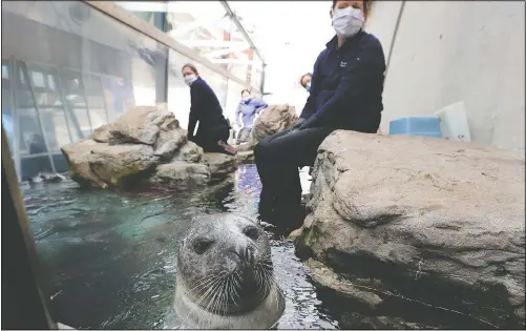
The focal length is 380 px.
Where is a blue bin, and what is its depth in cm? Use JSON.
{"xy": [417, 126], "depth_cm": 256.2}
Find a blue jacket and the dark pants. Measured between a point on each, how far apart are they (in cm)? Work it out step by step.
Blue jacket: at (348, 85), depth: about 206.5 cm
Dark pants: at (286, 172), depth: about 220.3 cm
Offset in the image plane: about 58.2 cm
Depth offset = 220.3 - 206.5 = 13.8 cm
Distance = sqrt(offset in the image plane^2 + depth offset^2) = sqrt(58.2^2 + 13.8^2) = 59.8 cm
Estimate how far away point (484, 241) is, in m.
1.272
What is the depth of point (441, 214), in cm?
133.7
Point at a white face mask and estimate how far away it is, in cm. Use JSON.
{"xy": [348, 21], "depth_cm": 157.4}
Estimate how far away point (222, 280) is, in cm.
126.4
